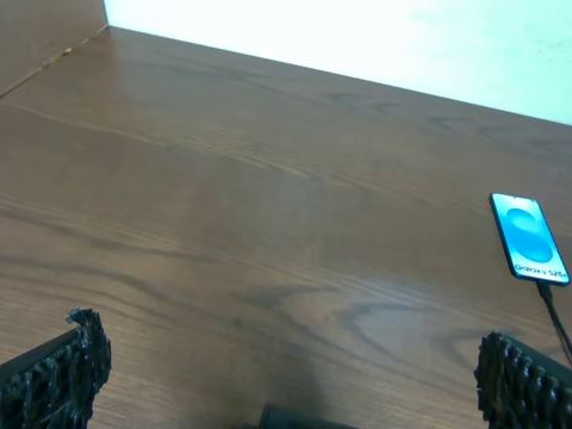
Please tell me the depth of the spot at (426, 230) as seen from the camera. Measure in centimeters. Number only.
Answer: 52.9
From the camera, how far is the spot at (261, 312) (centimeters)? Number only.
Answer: 42.0
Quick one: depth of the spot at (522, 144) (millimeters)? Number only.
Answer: 709
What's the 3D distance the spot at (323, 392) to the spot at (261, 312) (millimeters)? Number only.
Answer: 103
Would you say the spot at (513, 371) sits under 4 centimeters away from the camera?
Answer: No.
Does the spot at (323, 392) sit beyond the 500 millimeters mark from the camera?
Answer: No.
